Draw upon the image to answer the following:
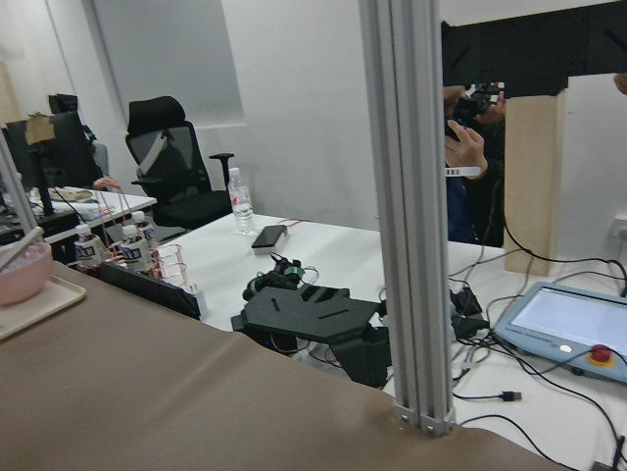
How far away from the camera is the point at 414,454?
1.546 ft

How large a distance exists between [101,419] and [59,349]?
0.189 metres

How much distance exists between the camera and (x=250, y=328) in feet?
2.216

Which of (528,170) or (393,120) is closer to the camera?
(393,120)

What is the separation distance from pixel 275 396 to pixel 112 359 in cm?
26.5

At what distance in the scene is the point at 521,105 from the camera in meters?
0.844

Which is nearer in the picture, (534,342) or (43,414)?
(43,414)

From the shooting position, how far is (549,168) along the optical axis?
0.841 metres

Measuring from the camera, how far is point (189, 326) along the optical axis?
2.322 ft

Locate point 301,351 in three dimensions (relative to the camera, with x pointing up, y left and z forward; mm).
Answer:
(-170, 19, 655)

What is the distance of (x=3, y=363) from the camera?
2.231 ft

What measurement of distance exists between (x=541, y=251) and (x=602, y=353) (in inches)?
10.14

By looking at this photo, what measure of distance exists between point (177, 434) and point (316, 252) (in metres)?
0.569

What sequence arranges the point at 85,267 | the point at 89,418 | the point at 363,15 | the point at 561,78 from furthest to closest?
the point at 85,267 → the point at 561,78 → the point at 89,418 → the point at 363,15

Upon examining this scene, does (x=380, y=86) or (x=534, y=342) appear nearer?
(x=380, y=86)

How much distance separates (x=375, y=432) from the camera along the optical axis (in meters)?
0.502

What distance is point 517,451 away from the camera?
0.463m

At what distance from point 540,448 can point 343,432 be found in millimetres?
233

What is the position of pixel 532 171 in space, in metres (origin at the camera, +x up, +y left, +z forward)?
(0.119, -0.412, 0.856)

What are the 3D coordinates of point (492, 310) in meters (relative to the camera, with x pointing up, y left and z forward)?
(-0.134, -0.311, 0.793)

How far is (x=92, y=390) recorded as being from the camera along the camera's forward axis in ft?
2.002

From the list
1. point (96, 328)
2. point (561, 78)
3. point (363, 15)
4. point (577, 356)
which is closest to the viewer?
point (363, 15)

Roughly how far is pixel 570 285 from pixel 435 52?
2.123 ft
